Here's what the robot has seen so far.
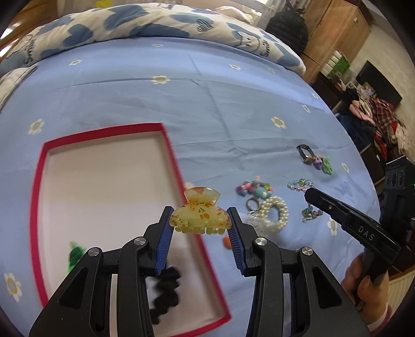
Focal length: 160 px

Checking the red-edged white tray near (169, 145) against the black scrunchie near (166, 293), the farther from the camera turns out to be the red-edged white tray.
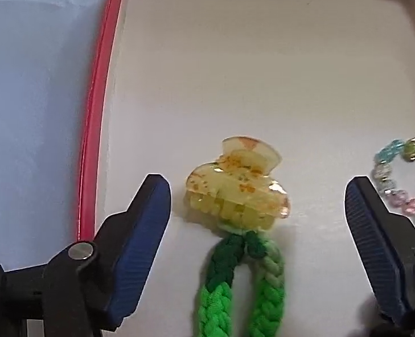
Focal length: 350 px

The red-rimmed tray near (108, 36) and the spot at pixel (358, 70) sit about 0.143 m from each other.
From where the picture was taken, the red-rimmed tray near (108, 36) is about 0.168 m away.
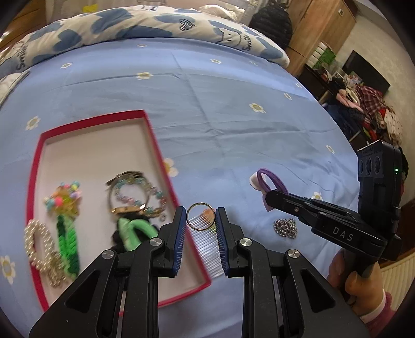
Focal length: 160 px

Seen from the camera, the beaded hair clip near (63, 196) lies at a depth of 0.143 m.
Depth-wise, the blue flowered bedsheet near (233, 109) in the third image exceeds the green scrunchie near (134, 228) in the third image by 0.223 m.
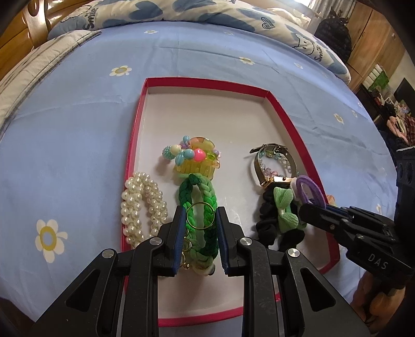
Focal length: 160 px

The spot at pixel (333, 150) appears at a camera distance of 0.250 m.
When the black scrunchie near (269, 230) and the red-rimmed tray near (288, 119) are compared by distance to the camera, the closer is the black scrunchie.
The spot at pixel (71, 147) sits 0.154 m from the camera.
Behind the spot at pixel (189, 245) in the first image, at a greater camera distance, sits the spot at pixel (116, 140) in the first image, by 0.051 m.
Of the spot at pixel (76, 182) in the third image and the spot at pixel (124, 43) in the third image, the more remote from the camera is the spot at pixel (124, 43) in the third image.
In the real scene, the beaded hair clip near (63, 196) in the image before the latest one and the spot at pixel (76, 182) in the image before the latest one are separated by 0.041 m, point to point.
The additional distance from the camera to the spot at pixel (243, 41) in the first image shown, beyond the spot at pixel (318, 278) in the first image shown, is 0.582 m.
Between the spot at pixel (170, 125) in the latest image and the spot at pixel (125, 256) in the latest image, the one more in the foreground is the spot at pixel (125, 256) in the latest image.
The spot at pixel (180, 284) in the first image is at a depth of 0.151 m.
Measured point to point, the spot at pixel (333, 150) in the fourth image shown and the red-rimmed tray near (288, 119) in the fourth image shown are 0.154 m apart.
